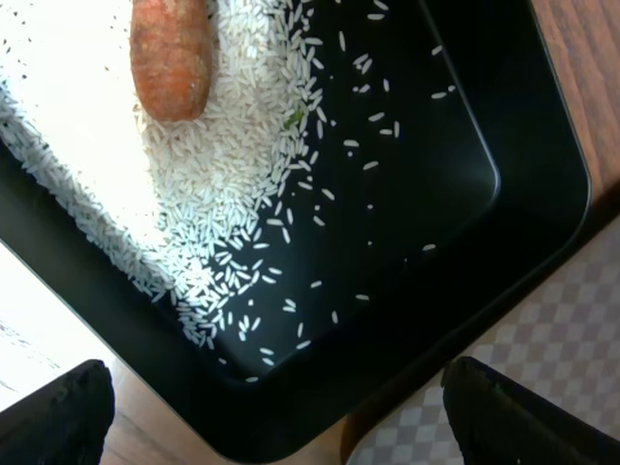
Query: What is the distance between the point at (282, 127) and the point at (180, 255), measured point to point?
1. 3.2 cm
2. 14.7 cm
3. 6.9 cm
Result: 3
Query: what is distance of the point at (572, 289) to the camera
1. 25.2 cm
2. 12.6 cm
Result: 1
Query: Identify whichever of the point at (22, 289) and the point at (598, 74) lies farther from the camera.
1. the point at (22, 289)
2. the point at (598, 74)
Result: 2
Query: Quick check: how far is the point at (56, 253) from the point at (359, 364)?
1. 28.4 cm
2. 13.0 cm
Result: 2
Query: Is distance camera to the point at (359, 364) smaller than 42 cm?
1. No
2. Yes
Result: 2
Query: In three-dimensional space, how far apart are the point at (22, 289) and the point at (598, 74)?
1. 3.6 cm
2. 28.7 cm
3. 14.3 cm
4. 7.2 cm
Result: 2
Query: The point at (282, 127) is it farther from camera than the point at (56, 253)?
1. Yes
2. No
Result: 1
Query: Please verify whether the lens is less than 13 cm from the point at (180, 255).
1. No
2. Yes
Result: 1
